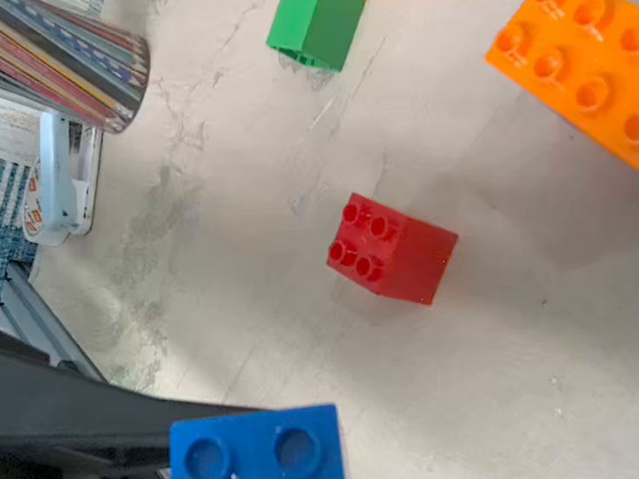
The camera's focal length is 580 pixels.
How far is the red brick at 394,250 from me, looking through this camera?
23.2cm.

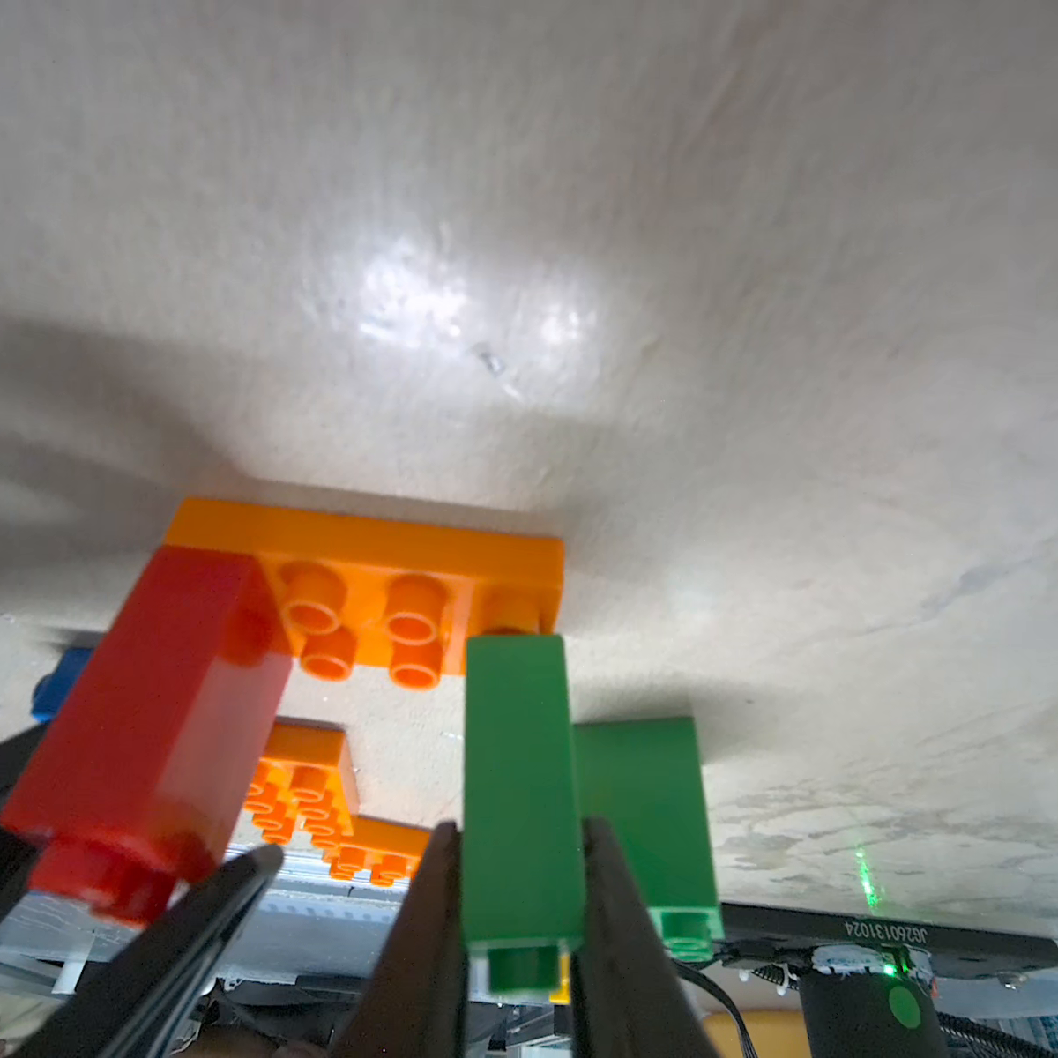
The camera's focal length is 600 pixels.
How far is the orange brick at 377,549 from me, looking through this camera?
9.7cm.

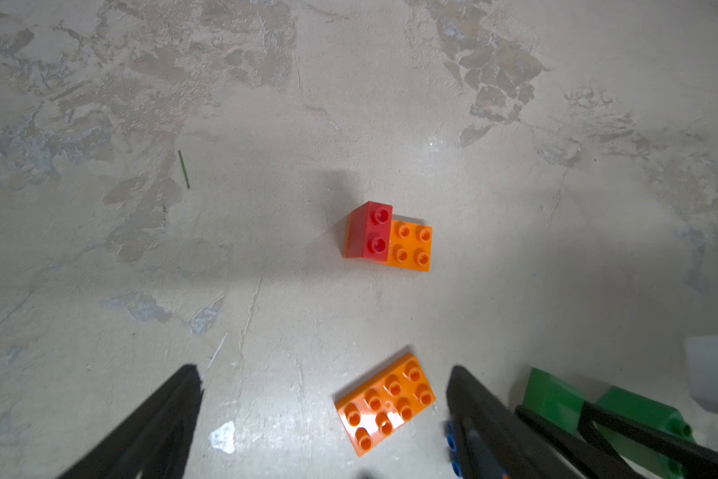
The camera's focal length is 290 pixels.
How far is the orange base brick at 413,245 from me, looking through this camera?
20.6cm.

